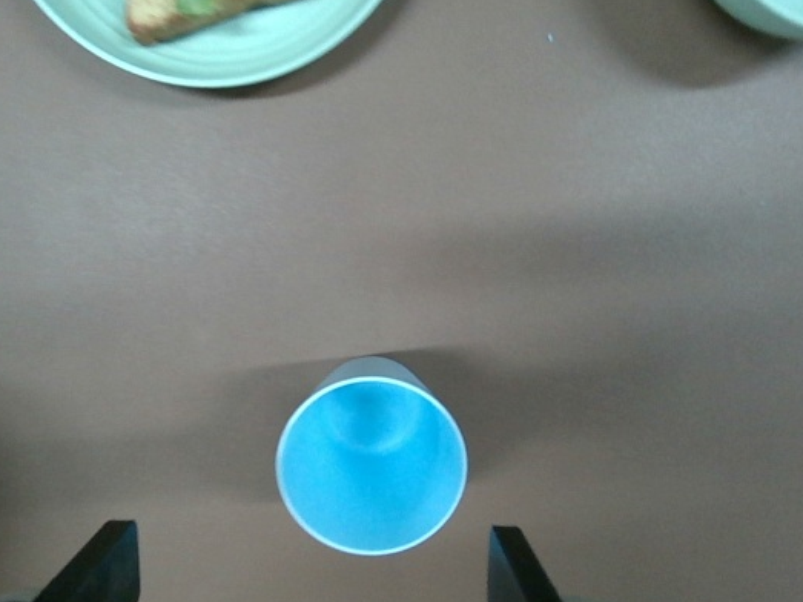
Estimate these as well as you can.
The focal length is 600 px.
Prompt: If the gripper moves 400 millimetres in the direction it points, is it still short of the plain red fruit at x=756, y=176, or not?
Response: no plain red fruit in this image

